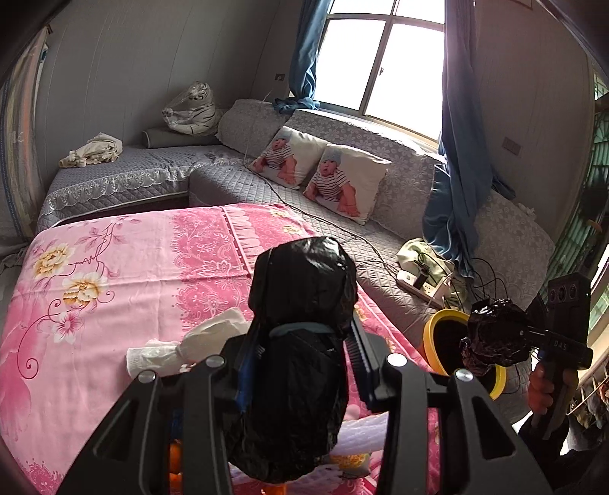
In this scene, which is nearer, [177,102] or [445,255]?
[445,255]

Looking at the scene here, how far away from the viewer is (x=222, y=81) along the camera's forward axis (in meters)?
1.762

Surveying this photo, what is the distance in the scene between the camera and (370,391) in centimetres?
6.9

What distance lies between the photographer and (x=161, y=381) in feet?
0.213

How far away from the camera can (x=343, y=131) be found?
1.322 meters

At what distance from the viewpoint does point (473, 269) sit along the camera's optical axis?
0.813m

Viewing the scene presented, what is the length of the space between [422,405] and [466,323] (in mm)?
618

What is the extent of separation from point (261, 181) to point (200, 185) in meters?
0.348

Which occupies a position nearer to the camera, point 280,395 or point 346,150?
point 280,395

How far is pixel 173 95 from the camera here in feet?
4.933

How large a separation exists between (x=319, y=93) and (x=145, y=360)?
2307 millimetres

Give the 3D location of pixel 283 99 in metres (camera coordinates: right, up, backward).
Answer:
(-0.175, 1.338, -1.631)

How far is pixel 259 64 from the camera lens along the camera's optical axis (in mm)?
1891

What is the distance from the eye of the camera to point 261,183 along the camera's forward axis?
48.03 inches

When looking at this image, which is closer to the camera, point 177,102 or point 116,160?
point 116,160

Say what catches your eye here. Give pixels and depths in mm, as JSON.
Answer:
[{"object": "yellow bin", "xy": [441, 324], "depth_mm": 508}, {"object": "black trash bag", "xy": [304, 342], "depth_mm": 90}, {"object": "pink blanket", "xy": [113, 266], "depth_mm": 316}]

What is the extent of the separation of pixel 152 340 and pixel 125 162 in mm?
1480

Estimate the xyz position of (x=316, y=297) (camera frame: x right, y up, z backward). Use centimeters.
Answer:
(0.5, -1.6, -9.8)
